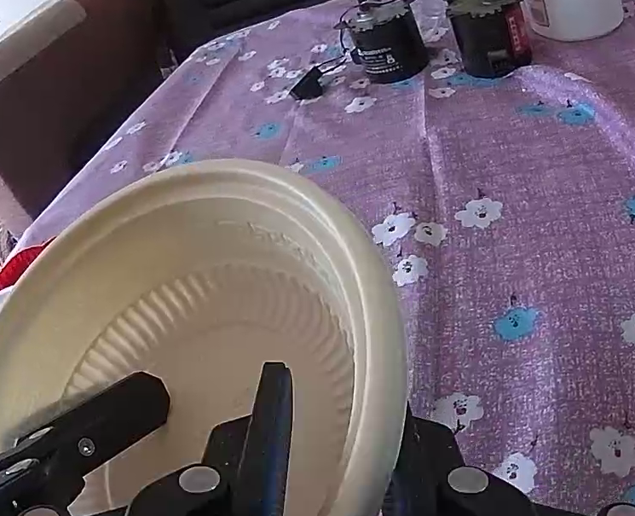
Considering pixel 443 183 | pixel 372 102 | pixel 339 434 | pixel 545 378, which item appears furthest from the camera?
pixel 372 102

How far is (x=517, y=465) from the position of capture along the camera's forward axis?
0.567 ft

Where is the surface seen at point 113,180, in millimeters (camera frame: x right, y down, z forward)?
(-207, -77, 499)

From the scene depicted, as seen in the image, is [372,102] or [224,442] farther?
[372,102]

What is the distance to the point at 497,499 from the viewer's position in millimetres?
73

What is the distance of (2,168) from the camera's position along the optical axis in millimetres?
1234

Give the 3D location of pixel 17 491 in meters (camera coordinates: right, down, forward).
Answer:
(-0.062, 0.049, 0.088)

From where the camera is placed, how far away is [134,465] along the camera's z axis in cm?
15.4

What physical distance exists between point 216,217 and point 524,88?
27.7 cm

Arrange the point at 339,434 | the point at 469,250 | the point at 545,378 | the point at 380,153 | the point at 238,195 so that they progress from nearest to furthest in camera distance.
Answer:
the point at 339,434, the point at 238,195, the point at 545,378, the point at 469,250, the point at 380,153

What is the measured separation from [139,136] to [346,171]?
0.316 meters

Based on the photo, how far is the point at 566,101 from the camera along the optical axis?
0.305 m

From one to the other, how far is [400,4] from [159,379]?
14.52 inches

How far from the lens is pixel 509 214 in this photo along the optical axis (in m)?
0.263

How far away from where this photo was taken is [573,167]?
26.6 cm

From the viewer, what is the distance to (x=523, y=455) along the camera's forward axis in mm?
174

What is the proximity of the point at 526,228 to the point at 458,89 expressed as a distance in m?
0.166

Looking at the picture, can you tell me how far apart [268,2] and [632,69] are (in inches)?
54.18

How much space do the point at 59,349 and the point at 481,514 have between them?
15.1 centimetres

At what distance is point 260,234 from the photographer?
6.21 inches

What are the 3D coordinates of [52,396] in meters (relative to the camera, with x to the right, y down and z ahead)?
(-0.093, 0.049, 0.163)

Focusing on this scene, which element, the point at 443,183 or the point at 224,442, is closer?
the point at 224,442

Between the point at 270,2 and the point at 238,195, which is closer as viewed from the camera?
the point at 238,195
